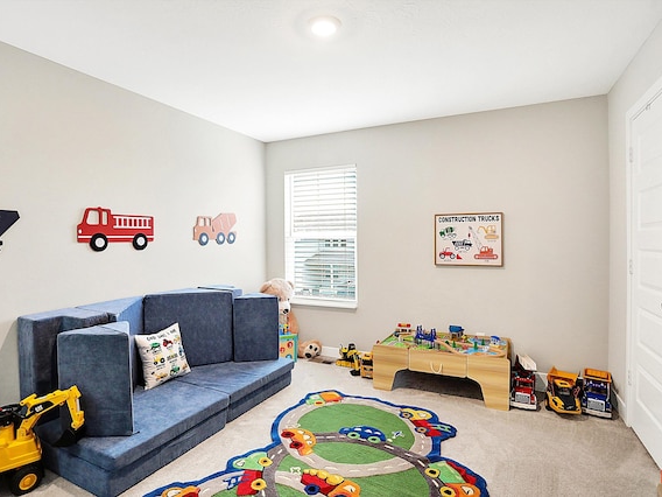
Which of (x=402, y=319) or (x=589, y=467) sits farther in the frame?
(x=402, y=319)

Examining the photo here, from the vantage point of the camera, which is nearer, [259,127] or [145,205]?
[145,205]

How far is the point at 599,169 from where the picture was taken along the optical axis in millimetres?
3337

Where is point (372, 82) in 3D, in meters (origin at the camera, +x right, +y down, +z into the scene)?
(0.33, -1.33, 3.06)

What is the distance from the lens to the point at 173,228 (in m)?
3.64

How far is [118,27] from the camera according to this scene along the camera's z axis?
2240 mm

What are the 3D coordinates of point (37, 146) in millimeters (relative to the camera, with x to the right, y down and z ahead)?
(-1996, -694, 2581)

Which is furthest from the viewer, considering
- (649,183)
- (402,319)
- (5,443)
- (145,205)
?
(402,319)

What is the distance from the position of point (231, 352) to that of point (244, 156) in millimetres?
2305

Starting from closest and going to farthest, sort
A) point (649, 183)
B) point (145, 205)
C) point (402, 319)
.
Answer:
point (649, 183) < point (145, 205) < point (402, 319)

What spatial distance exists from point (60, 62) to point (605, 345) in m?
4.86

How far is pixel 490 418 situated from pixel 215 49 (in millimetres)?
3371

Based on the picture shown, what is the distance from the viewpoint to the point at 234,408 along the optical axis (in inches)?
115

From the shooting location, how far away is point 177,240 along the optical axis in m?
3.69

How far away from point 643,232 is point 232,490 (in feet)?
9.97

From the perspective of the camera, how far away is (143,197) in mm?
3351

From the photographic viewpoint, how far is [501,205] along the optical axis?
3696 mm

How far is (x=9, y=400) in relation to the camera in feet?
7.97

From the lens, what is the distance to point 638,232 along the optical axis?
266 centimetres

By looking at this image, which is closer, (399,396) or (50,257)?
(50,257)

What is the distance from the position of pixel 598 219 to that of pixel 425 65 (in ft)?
6.73

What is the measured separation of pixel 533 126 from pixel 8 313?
4.38 meters

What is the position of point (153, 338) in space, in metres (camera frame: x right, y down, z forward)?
(-1.42, 0.72, 3.03)
